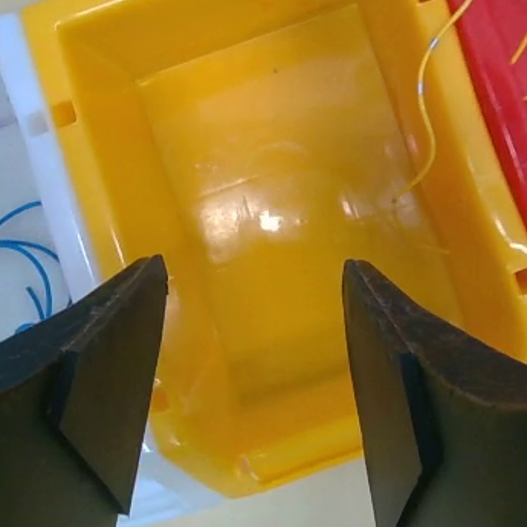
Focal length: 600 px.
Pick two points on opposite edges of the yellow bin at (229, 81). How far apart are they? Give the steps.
Real span ≈ 11.9 cm
Opposite edges: (98, 264), (484, 129)
Span in the image = √((484 − 98)² + (264 − 129)²) = 409 px
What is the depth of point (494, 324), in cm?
19.6
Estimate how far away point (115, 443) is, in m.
0.10
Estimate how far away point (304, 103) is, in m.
0.25
